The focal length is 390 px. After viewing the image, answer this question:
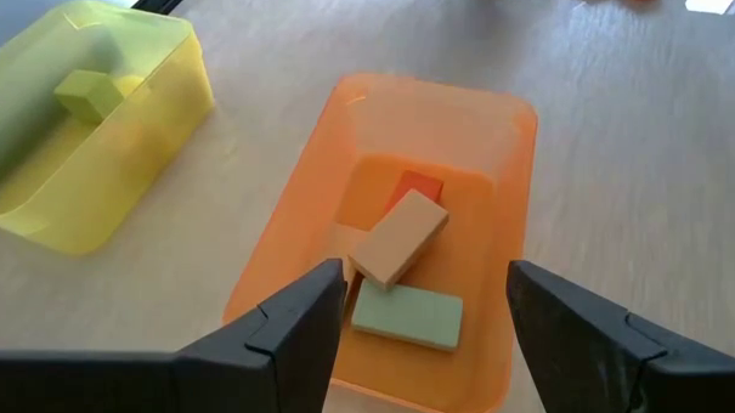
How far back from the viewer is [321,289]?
0.280 feet

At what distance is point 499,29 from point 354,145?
20.9 centimetres

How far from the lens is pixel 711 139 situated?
11.64 inches

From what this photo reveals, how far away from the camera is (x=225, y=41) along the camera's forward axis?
1.288 ft

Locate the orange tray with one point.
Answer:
(516,171)

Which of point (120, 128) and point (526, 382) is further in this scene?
point (120, 128)

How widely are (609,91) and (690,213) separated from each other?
4.81 inches

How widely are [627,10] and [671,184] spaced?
0.215 metres

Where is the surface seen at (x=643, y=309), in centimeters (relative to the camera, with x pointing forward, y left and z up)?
(23.1, -16.7, -6.2)

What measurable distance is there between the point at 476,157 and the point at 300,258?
14.1 centimetres

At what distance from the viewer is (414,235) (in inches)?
9.31

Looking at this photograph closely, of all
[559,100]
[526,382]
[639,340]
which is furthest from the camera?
[559,100]

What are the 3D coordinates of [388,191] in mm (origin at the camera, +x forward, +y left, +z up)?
(286, -15, 11)

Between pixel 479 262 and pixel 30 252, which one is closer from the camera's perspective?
pixel 479 262

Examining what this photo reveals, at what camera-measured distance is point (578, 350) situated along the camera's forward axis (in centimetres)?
7.0

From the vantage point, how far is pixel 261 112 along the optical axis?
0.338 metres

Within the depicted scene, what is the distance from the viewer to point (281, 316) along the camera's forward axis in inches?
2.87

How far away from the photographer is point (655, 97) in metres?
0.321
